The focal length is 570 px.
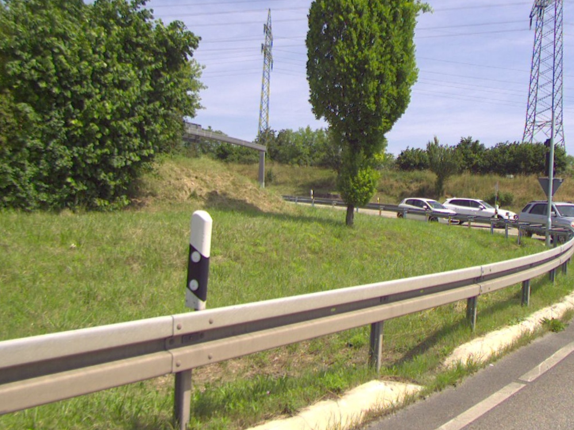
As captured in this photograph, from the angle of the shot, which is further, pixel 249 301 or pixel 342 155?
pixel 342 155

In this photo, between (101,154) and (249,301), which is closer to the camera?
(249,301)

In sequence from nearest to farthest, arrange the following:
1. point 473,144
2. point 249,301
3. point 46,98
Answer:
point 249,301 → point 46,98 → point 473,144

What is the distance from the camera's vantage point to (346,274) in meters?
10.3

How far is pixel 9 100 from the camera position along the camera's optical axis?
40.6ft

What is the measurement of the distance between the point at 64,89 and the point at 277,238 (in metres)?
5.68

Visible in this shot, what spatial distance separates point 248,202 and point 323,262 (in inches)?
278

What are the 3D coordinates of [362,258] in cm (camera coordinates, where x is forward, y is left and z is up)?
(1188, -159, -88)

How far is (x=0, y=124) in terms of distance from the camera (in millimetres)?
12285

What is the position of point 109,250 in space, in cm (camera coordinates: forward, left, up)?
(903, 278, -53)

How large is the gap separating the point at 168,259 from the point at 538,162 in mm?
59822

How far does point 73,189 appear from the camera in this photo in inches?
517

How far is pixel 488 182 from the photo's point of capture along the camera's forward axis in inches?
2432

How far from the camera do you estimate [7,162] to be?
12.5 m

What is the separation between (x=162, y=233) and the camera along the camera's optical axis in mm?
10646

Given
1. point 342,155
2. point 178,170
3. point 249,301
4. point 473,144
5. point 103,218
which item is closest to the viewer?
point 249,301

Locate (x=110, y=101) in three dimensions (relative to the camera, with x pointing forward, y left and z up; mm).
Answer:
(13195, 4049, 2497)

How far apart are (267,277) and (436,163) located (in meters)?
54.9

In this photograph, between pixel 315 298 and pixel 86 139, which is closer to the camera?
pixel 315 298

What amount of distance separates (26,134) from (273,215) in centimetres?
634

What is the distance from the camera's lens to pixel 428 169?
221 feet

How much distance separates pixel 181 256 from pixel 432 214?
22.9 m

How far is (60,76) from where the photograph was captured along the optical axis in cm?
1274
